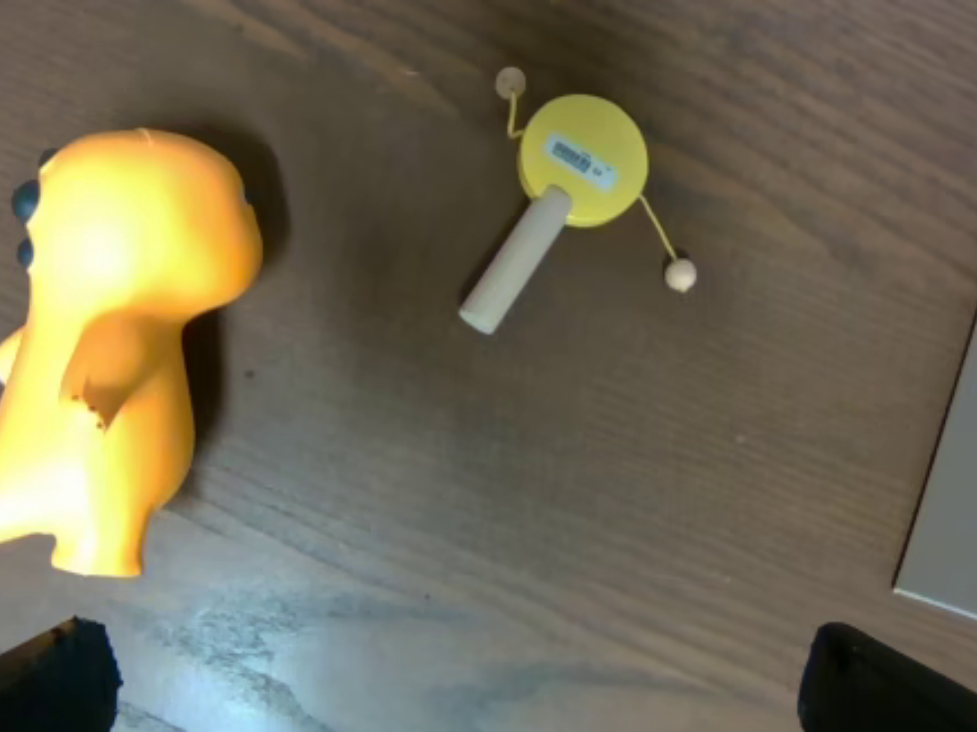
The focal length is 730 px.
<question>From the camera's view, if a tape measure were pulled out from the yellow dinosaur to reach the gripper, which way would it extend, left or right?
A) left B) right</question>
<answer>B</answer>
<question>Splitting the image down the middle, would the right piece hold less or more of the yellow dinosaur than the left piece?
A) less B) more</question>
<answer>A</answer>
